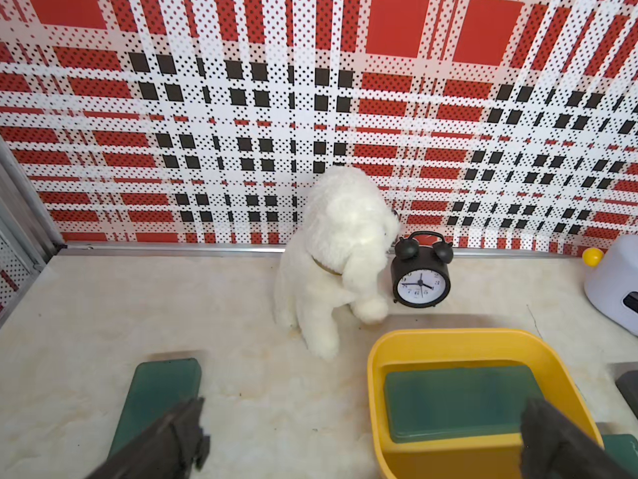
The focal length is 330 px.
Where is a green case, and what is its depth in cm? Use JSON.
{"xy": [453, 401], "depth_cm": 39.6}
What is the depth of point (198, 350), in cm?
43.5
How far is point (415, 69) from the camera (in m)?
0.442
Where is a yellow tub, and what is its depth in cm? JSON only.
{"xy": [453, 469], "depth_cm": 36.6}
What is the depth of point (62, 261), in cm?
50.8
